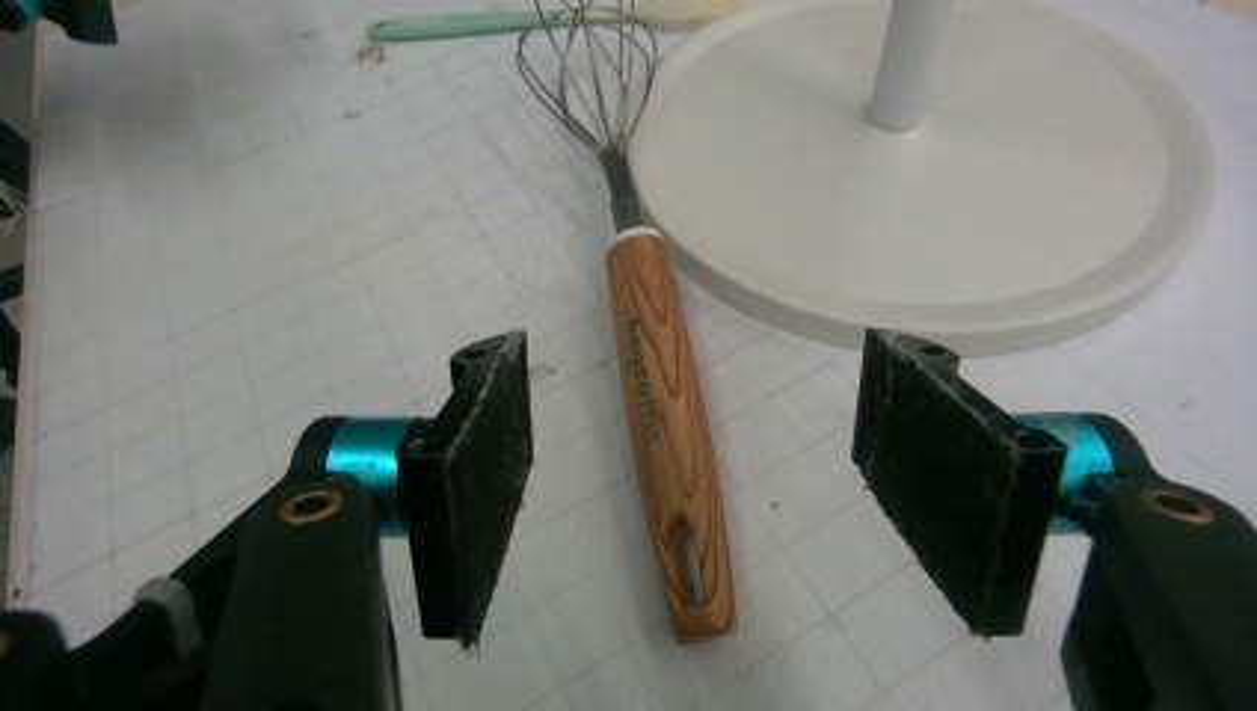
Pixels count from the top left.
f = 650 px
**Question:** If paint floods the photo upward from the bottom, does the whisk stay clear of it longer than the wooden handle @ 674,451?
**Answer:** Yes.

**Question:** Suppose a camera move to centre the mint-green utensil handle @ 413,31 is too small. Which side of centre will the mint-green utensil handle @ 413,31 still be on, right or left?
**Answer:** Left.

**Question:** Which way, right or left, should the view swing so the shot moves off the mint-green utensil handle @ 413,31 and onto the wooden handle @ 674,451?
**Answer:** Right.

